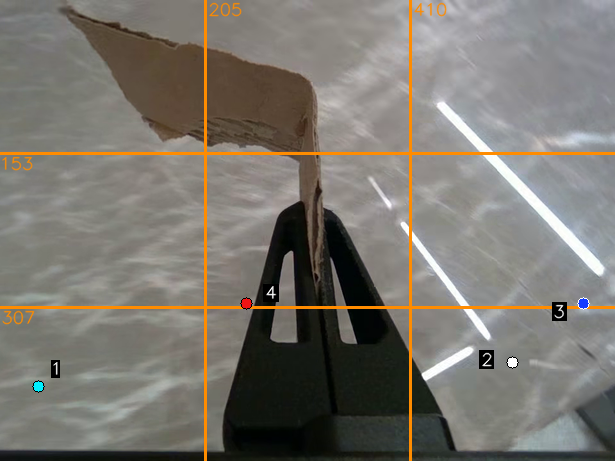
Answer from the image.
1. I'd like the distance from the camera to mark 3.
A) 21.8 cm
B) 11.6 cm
A) 21.8 cm
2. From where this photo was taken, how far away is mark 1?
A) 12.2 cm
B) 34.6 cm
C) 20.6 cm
C) 20.6 cm
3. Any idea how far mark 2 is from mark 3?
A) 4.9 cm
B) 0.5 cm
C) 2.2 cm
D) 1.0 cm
A) 4.9 cm
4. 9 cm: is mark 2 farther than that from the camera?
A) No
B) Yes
B) Yes
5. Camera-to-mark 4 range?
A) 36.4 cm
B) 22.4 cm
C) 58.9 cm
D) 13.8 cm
B) 22.4 cm
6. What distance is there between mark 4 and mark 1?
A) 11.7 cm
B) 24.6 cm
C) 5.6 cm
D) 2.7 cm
A) 11.7 cm
